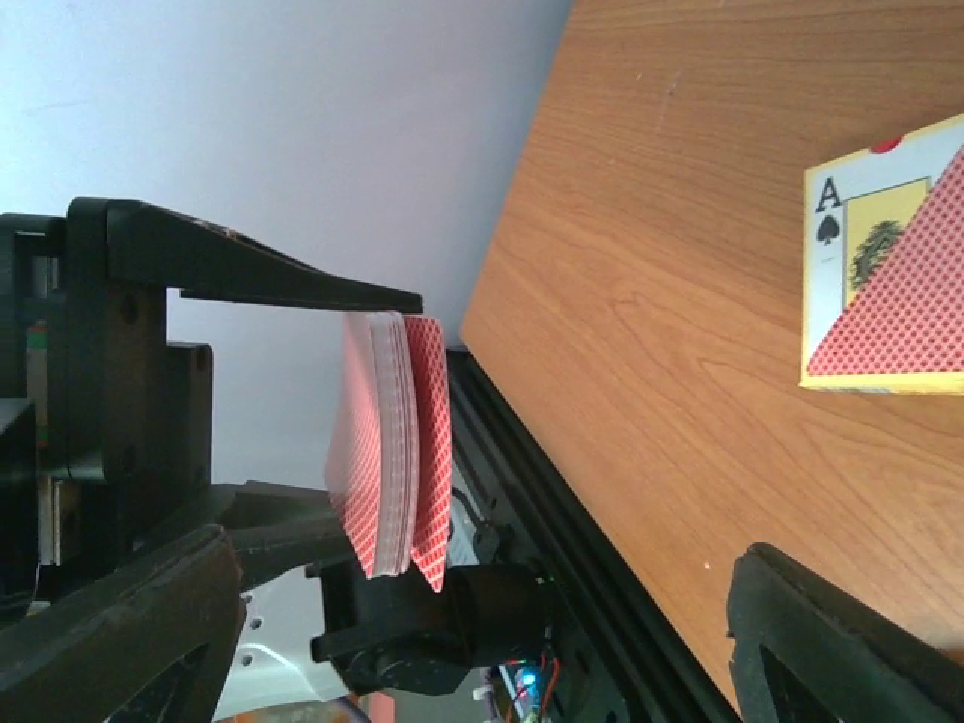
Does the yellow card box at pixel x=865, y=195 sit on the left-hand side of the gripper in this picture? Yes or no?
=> No
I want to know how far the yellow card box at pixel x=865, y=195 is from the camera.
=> 21.9 centimeters
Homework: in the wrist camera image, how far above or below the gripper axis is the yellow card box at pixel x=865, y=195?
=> Up 3.3 centimeters
